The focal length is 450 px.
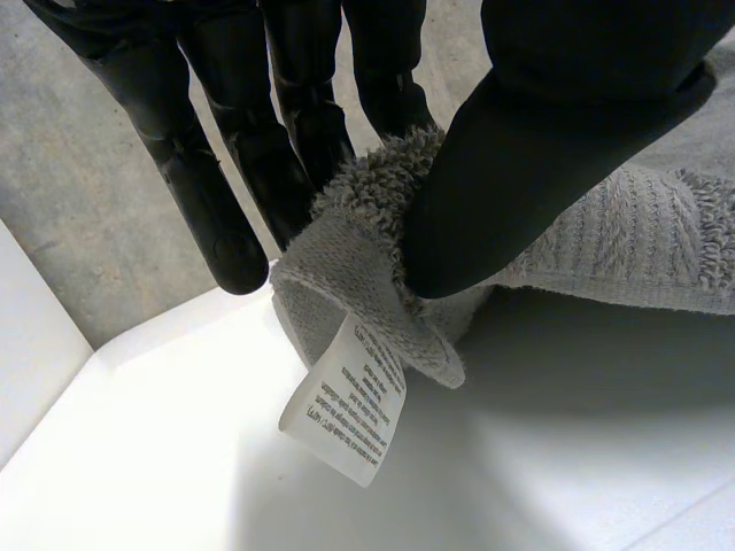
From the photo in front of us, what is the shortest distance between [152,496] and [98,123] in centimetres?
47.0

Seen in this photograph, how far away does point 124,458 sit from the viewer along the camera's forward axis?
0.270 metres

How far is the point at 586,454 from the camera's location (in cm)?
13.7

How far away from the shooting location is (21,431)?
0.383m

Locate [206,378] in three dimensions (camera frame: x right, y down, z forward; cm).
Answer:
(-11.9, 7.3, 33.0)

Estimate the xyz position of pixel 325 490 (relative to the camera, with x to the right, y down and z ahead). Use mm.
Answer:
(-16, 81, 171)

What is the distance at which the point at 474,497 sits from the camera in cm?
14.0

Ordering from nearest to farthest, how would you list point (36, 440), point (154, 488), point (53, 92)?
point (154, 488), point (36, 440), point (53, 92)

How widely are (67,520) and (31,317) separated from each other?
0.329 m

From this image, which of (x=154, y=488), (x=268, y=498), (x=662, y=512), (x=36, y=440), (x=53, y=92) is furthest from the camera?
(x=53, y=92)

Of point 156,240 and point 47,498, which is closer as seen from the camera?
point 47,498

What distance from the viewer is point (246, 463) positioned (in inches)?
8.34

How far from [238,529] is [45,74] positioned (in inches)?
21.91

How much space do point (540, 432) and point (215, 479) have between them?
0.491ft

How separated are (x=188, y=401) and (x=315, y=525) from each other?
0.180 metres

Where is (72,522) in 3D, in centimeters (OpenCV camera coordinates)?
(-15.2, 12.6, 23.0)

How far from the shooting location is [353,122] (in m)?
0.601

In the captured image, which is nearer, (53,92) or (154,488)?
(154,488)

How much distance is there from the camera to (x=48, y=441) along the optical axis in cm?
35.2

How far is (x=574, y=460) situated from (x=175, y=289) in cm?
55.7

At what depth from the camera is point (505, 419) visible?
0.537ft

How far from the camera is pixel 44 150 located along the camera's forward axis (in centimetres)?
51.6

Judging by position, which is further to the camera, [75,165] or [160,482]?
[75,165]
